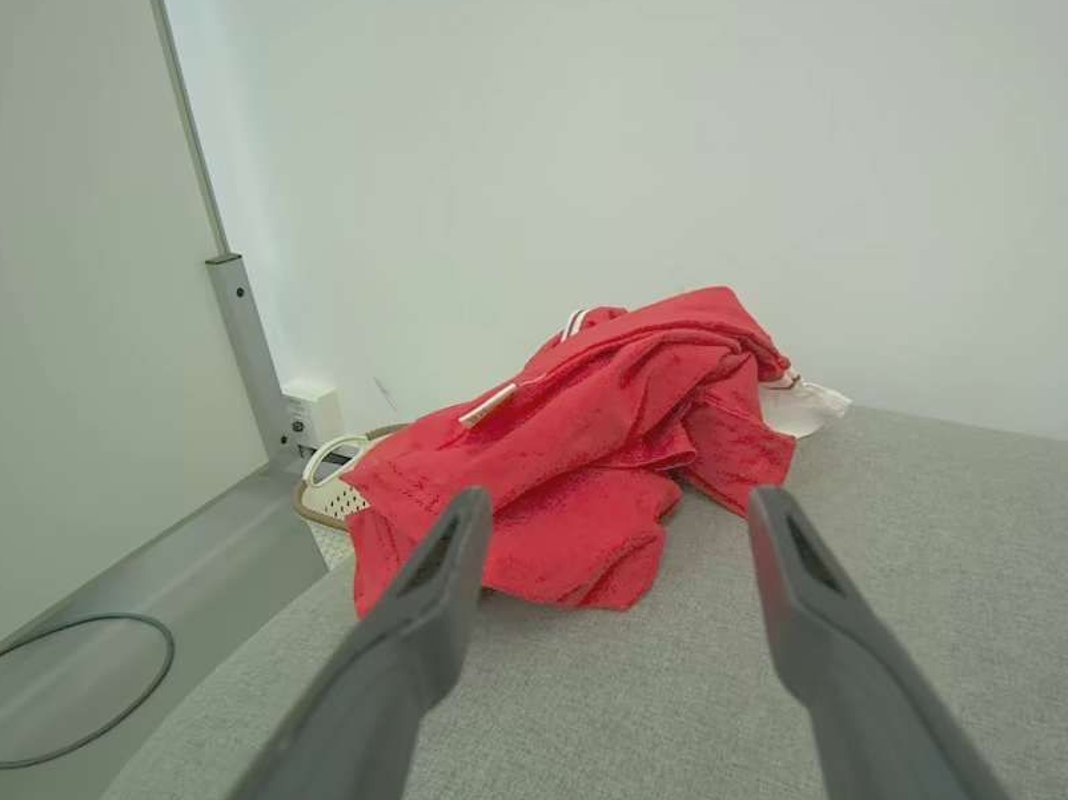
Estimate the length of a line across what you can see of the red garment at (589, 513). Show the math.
Real size: about 11.4 cm
Endpoints: (506, 384), (642, 594)
Apparent size = sqrt((642 - 506)^2 + (594 - 384)^2) = 250 px
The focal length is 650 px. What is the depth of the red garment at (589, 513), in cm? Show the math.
Depth = focal length * real size / apparent size = 650 * 11.4 / 250 = 29.6 cm
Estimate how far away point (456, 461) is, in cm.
26.6
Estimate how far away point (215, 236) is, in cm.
81.3
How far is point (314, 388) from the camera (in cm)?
95.6
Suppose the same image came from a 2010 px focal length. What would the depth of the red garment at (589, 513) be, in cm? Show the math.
Depth = focal length * real size / apparent size = 2010 * 11.4 / 250 = 91.7 cm
